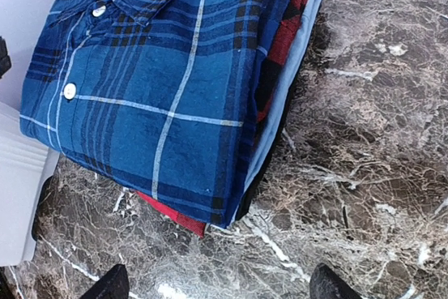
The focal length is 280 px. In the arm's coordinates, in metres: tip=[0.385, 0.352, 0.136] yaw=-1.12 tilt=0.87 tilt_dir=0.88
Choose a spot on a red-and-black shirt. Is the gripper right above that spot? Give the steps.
Red-and-black shirt: pixel (284, 29)
Spot straight below the gripper: (291, 251)
Gap right in the picture ≈ 0.021 m, after correcting for the viewing angle (in raw pixels, the point is left of the landing spot)
Gap up in the picture ≈ 0.152 m
Picture right, in the arm's axes = (cos(yaw), sin(yaw)) = (cos(-1.12), sin(-1.12)) = (0.436, -0.900)
Picture up, in the arm's axes = (-sin(yaw), cos(yaw)) = (0.900, 0.436)
Move = gap right · picture right + gap up · picture up = 0.021 · (0.436, -0.900) + 0.152 · (0.900, 0.436) = (0.146, 0.047) m
Goal = tip + move = (0.385, 0.352) + (0.146, 0.047) = (0.531, 0.399) m
Distance to move = √(0.146² + 0.047²) = 0.153 m
Lined up (within 0.02 m)? 0.153 ≥ 0.02, so no
